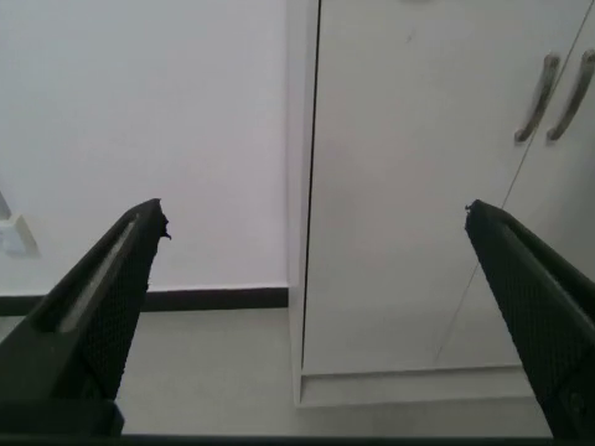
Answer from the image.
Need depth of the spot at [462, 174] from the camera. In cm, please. Looks like 41.3 centimetres.
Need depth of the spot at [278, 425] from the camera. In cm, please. Looks like 70.0 centimetres.
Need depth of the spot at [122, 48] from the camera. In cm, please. Looks like 53.1 centimetres.
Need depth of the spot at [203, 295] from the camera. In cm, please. Looks like 82.2 centimetres.
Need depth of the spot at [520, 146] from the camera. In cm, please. Looks like 40.0 centimetres.
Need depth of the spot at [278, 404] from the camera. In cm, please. Looks like 72.6 centimetres.
